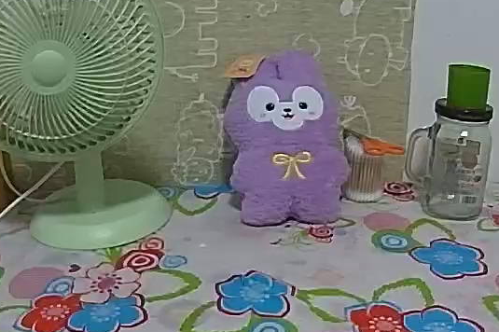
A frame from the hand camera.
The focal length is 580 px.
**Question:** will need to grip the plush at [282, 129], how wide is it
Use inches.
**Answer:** 4.9 in

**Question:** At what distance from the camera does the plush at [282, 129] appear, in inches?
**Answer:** 25.8 in

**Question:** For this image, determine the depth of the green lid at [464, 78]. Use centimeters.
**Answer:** 62.8 cm

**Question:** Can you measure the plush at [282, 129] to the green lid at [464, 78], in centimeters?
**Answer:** 22.2 cm

